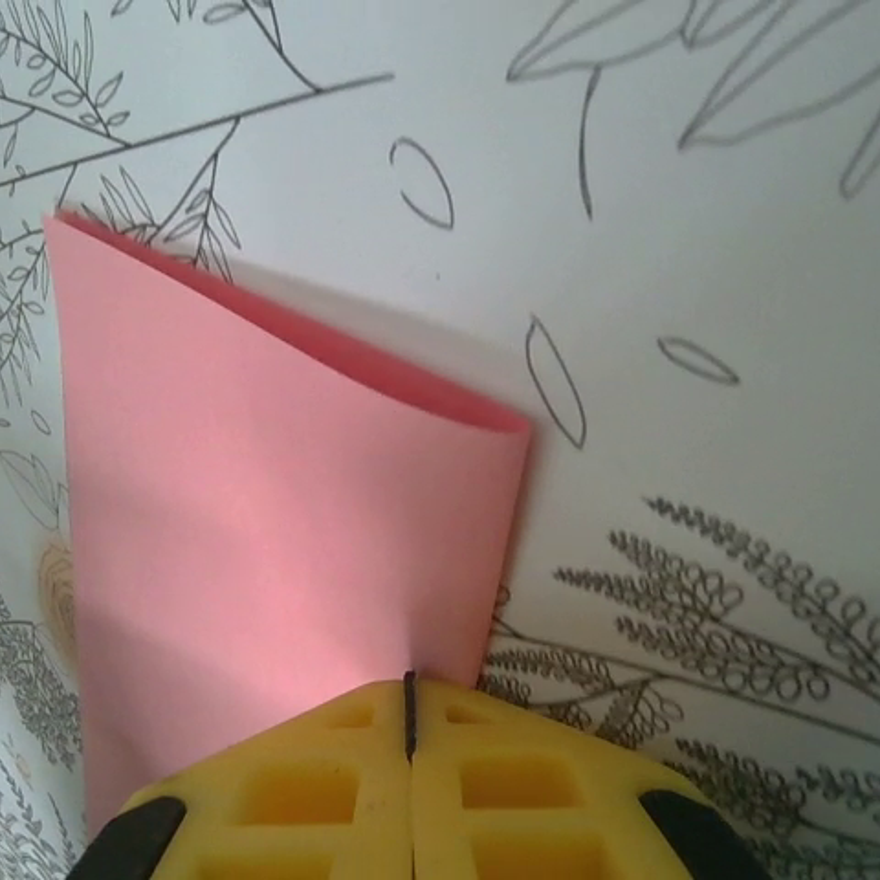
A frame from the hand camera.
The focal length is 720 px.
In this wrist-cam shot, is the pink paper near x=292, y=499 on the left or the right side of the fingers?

left

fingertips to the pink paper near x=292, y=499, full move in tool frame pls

1.6 cm to the left, 2.3 cm up and 1.5 cm forward

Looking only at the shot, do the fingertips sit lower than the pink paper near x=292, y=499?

yes

